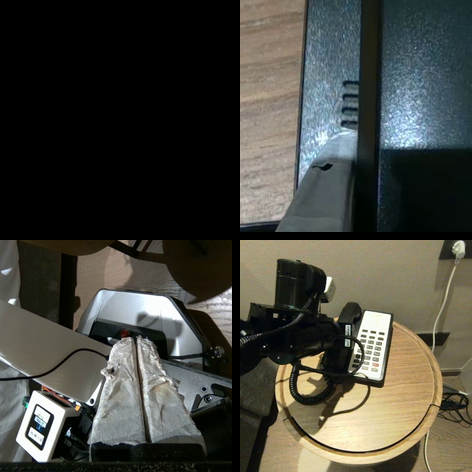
Which one is less deep in the scene, pixel <389, 23> or pixel <343, 125>?
pixel <389, 23>

What's the depth to the black phone handset at <439, 51> in m?
0.104

Looking at this photo, what's the depth of pixel <388, 168> in m?
0.094

Let me check the distance from the black phone handset at <439, 51> to pixel <356, 161>. In m, please.
0.030

what is distance of pixel <349, 173> to the camera
In m, please.
0.097

